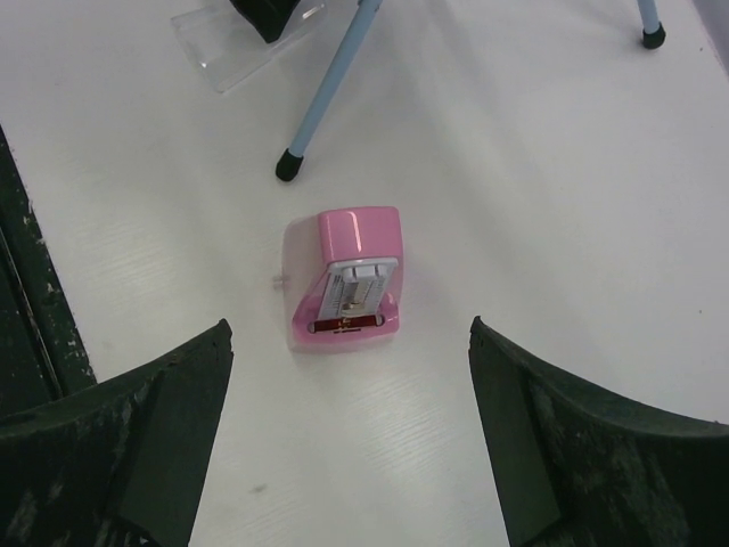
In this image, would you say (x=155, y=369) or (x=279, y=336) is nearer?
(x=155, y=369)

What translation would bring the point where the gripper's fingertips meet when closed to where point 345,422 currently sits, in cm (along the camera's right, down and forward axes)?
(-1.3, 10.6, 23.6)

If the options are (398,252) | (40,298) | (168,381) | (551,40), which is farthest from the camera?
(551,40)

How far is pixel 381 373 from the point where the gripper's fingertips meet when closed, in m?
0.255

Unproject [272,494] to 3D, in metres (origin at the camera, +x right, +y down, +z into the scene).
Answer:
(-0.079, 0.181, 0.370)

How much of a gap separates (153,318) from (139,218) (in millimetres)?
89

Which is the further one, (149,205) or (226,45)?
(226,45)

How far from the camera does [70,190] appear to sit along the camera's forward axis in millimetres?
383

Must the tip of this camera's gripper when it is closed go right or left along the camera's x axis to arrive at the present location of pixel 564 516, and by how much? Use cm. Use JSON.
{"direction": "right", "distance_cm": 4.2}

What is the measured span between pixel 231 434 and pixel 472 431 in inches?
8.21

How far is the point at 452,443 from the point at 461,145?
0.916 feet

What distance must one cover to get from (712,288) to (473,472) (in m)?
0.307

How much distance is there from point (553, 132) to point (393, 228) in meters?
0.320

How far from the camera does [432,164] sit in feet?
1.405

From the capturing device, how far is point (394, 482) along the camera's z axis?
38.3 centimetres

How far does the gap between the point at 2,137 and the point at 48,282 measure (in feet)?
0.445

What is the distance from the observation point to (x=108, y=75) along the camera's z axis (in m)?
0.401

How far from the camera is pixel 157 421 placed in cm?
9.7

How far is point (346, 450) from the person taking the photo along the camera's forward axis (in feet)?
1.254

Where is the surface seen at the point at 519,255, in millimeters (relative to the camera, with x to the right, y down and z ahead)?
(146, -19, 427)

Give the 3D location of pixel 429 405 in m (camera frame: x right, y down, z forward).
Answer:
(0.055, 0.114, 0.396)

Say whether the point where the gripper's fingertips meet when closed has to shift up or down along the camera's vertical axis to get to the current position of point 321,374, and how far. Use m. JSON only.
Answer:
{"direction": "down", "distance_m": 0.066}

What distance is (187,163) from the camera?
0.399 meters

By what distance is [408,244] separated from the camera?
0.414m

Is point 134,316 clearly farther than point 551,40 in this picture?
No

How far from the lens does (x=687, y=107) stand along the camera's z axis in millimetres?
473

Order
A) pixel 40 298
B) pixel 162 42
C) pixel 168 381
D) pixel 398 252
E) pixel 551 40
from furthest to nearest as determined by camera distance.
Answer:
1. pixel 551 40
2. pixel 162 42
3. pixel 40 298
4. pixel 398 252
5. pixel 168 381
